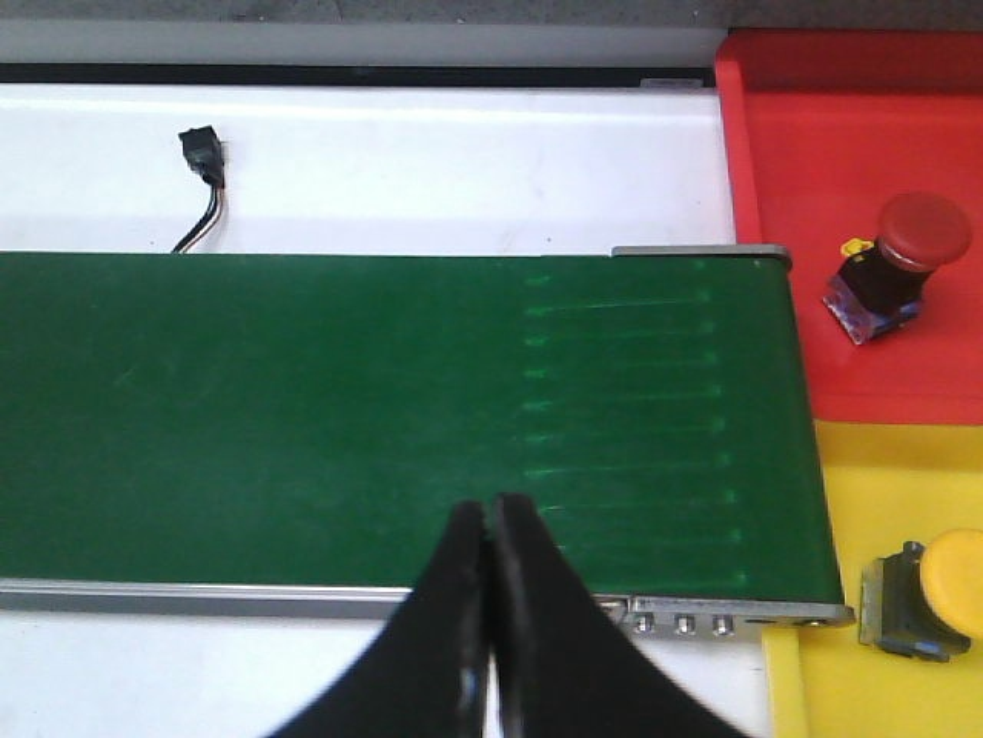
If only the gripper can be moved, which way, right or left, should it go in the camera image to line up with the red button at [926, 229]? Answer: right
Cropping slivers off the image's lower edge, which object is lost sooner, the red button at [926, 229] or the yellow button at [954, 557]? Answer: the yellow button
